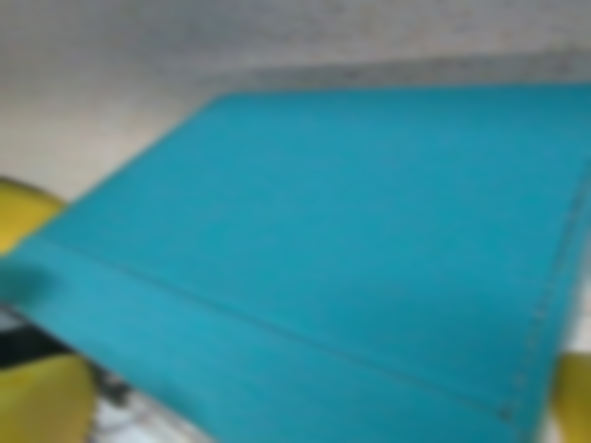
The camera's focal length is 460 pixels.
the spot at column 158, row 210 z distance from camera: 0.17 m.
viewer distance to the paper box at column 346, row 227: 0.13 m.
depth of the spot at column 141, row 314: 0.13 m.
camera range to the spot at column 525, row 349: 0.09 m.
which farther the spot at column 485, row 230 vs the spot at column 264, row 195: The spot at column 264, row 195.
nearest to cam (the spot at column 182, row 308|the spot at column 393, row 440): The spot at column 393, row 440.
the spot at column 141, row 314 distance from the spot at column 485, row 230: 0.09 m.
